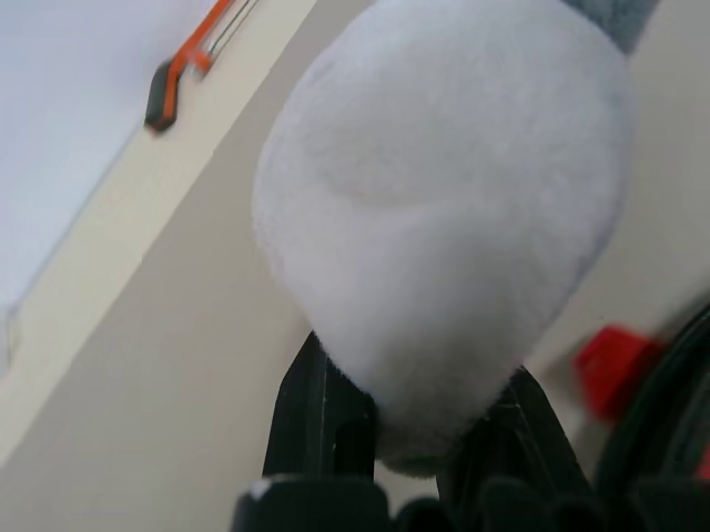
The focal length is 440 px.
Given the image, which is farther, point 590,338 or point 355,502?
point 590,338

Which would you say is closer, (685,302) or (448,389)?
(448,389)

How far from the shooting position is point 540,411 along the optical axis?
6.4cm

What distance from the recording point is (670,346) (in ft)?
0.394

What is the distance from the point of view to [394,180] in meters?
0.062

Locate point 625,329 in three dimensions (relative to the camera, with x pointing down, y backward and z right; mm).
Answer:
(19, -128, 80)

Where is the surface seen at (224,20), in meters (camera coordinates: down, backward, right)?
(-0.268, -0.470, -0.143)

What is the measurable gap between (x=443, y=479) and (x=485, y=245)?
0.037 meters

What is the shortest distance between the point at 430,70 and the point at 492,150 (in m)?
0.014

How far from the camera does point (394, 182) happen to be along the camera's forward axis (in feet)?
0.204

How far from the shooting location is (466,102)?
2.37 inches

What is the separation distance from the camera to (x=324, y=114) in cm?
6.5

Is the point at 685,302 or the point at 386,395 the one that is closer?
the point at 386,395

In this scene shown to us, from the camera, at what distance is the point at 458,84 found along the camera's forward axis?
2.38 inches

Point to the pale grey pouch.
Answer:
[444, 211]

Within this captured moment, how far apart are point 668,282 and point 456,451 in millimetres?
111

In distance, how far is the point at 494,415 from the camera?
0.062m
